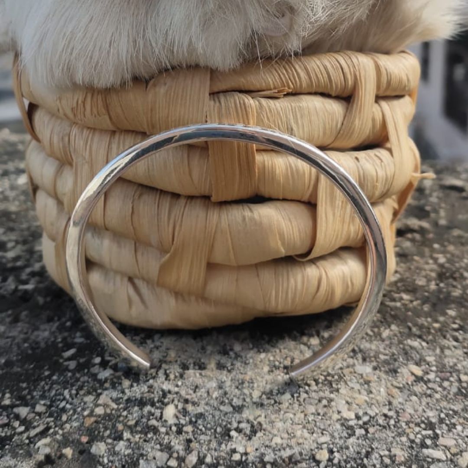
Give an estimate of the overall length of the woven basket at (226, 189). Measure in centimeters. 9 centimeters
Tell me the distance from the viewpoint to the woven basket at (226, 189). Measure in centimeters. 17 centimeters
